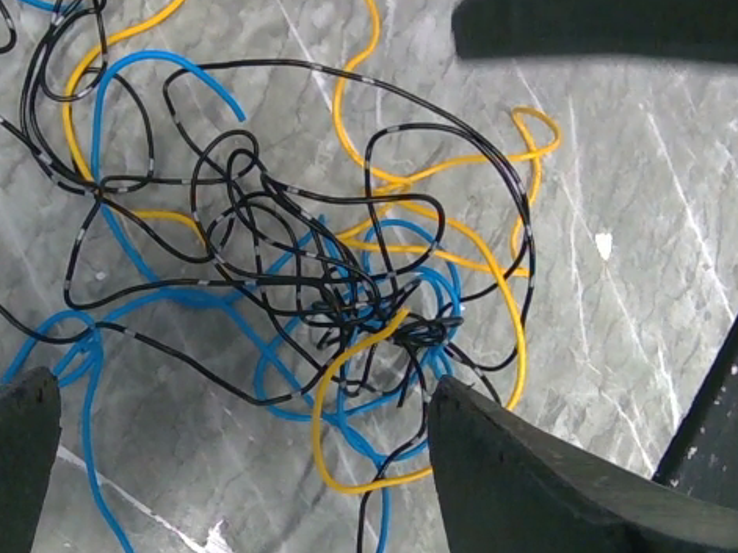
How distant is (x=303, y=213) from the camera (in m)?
0.205

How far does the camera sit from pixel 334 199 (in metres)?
0.213

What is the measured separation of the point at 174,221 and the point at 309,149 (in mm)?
49

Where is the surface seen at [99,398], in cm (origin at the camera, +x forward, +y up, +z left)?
(17.6, -3.3, 7.4)

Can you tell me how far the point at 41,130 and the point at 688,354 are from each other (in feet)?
0.824

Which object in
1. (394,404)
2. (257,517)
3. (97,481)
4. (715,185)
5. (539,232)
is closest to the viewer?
(97,481)

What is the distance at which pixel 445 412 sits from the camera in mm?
138

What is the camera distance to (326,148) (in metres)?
0.216

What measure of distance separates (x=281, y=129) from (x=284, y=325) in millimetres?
60

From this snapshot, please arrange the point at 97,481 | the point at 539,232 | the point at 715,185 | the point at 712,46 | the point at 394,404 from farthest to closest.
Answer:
the point at 715,185 → the point at 539,232 → the point at 394,404 → the point at 97,481 → the point at 712,46

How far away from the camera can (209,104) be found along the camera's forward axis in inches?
7.80

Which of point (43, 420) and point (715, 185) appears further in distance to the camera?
point (715, 185)

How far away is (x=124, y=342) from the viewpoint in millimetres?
180

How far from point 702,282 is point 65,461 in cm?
25.1

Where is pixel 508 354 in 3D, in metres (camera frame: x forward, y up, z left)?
(0.244, -0.027, -0.047)

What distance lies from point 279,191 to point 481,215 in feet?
0.250

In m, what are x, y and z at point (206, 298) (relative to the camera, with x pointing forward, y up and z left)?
(0.192, -0.006, 0.048)

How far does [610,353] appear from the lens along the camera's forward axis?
0.266 metres

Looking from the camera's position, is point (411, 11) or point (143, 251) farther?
point (411, 11)

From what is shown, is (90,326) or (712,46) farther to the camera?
(90,326)

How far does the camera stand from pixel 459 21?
5.25 inches

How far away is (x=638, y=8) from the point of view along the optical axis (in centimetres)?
12.3

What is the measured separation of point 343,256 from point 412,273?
0.091ft
